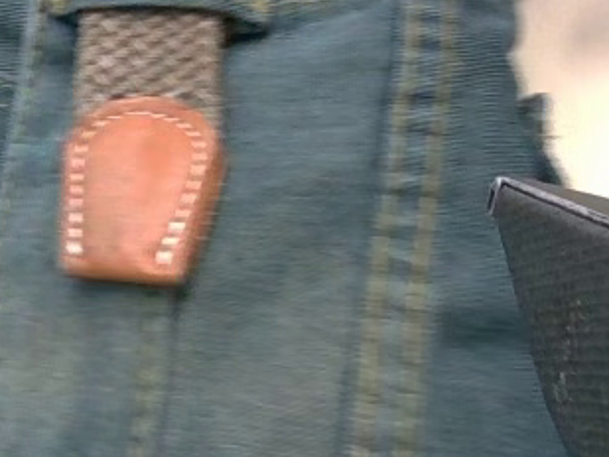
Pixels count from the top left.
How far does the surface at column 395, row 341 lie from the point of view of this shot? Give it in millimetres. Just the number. 161
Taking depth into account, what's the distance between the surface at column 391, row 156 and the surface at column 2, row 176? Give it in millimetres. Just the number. 85
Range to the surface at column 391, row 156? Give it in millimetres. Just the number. 172
